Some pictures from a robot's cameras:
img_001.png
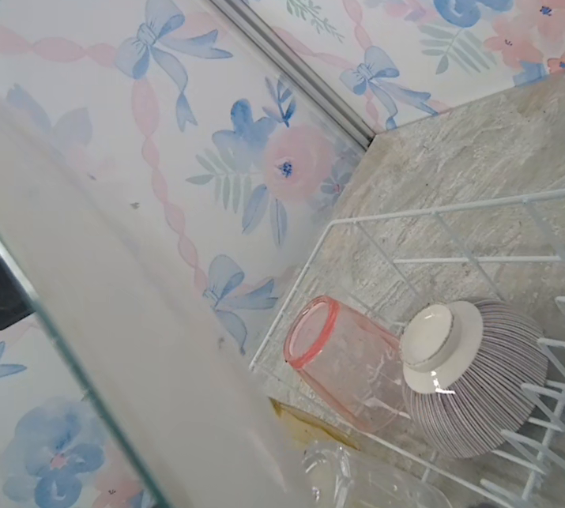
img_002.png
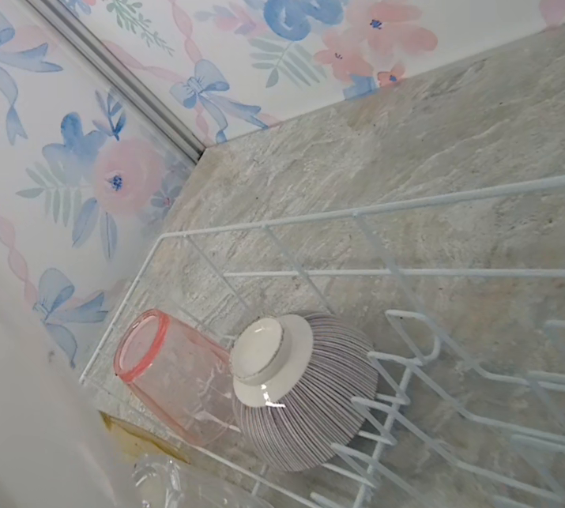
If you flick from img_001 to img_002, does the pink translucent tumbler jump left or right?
left

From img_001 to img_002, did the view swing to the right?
yes

